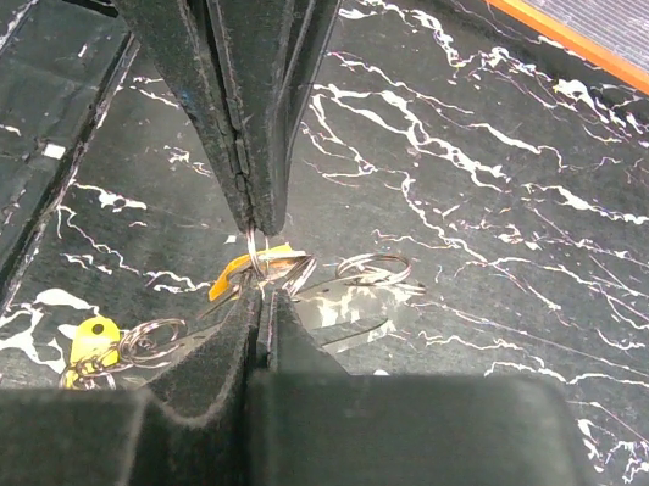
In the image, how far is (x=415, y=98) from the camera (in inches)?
16.32

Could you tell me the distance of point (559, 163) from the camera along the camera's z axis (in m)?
0.439

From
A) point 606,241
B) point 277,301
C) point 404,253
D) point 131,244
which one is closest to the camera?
point 277,301

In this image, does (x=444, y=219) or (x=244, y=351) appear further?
(x=444, y=219)

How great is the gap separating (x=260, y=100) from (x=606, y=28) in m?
0.536

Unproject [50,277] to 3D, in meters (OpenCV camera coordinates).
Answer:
(-0.143, 0.018, 0.266)

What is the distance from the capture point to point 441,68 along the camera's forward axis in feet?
1.442

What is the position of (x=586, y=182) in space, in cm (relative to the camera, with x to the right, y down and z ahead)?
(21.1, -5.0, 44.0)

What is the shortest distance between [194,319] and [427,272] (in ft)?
0.508

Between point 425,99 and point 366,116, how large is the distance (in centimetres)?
5.9

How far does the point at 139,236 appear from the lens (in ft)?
0.956

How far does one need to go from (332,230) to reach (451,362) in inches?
4.28

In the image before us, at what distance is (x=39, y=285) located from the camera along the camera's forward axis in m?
0.262

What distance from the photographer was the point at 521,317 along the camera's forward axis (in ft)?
1.181

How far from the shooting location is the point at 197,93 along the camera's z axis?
4.73 inches

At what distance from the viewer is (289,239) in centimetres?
32.4

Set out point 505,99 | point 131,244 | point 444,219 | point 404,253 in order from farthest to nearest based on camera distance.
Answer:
point 505,99
point 444,219
point 404,253
point 131,244

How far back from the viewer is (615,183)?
1.482ft

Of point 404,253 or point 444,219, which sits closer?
point 404,253

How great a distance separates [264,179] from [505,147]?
334 millimetres

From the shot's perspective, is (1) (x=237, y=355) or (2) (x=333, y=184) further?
(2) (x=333, y=184)

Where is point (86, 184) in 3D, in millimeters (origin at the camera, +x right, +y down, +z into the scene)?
(-137, -33, 294)

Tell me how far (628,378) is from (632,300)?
6.2cm
